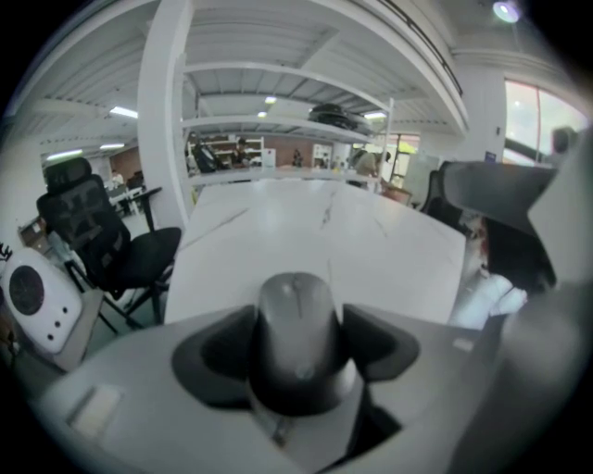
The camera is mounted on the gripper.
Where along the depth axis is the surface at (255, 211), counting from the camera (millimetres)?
288 mm
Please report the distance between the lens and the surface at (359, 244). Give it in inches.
8.2 in
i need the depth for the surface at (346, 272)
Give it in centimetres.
15.5 cm
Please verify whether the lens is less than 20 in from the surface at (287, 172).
no
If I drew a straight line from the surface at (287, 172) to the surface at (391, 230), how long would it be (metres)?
1.046 m
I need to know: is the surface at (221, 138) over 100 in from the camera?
yes
